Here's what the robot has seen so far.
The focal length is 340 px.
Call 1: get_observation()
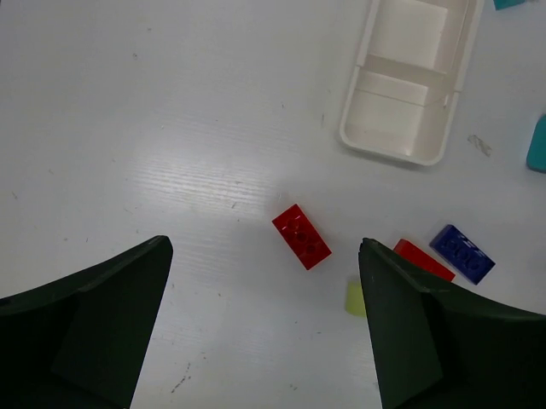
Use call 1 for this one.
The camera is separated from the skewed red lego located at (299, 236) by 0.346 meters.
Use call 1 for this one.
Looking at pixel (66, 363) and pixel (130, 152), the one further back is pixel (130, 152).
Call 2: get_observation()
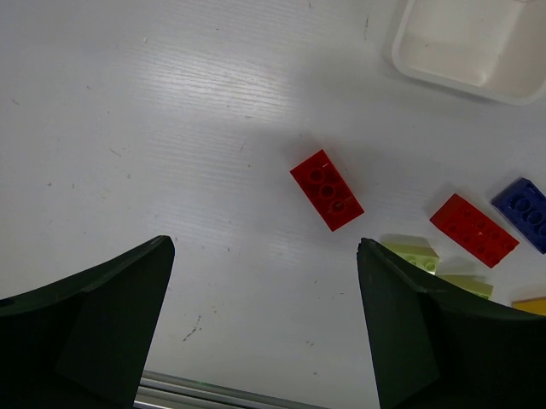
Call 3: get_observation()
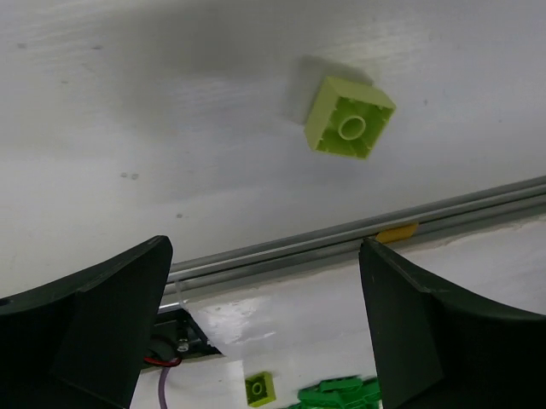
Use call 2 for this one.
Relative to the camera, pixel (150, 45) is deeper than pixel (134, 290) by 0.154 meters.
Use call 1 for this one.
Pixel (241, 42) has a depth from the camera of 0.360 meters.
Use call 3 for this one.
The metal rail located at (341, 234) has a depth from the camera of 0.252 meters.
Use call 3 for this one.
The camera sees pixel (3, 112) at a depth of 0.148 meters.
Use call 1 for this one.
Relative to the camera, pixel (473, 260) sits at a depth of 0.355 meters.
